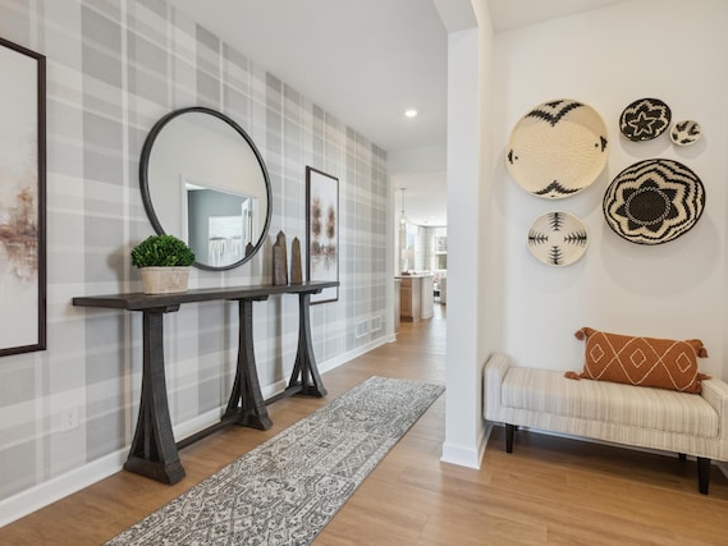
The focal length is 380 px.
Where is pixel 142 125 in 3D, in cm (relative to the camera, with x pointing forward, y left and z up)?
(221, 126, 84)

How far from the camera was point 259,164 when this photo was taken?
303cm

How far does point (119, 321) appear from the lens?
209cm

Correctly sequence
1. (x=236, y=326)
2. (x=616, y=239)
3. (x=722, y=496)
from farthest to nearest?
(x=236, y=326), (x=616, y=239), (x=722, y=496)

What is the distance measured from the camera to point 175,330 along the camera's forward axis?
2417mm

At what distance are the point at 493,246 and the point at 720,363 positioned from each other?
4.56 ft

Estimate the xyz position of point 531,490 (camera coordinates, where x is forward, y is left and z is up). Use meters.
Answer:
(1.86, -0.83, -1.07)

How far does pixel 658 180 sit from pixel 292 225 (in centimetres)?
271

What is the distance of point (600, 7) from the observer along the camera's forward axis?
90.0 inches

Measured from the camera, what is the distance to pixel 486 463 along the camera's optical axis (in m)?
2.12

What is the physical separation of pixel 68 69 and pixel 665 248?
129 inches

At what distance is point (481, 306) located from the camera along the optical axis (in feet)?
7.20

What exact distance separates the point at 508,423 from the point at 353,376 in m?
1.89

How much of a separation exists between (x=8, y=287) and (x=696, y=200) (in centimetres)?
338

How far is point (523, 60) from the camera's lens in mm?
2467

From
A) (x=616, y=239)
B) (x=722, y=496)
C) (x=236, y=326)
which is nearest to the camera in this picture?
(x=722, y=496)

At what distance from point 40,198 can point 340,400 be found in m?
2.31

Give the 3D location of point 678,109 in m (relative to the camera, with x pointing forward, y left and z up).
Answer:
(2.13, -1.81, 0.94)

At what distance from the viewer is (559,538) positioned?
152cm

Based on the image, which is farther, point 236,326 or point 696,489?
point 236,326

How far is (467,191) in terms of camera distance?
208 cm

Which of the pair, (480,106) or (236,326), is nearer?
(480,106)

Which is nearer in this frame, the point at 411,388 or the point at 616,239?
the point at 616,239
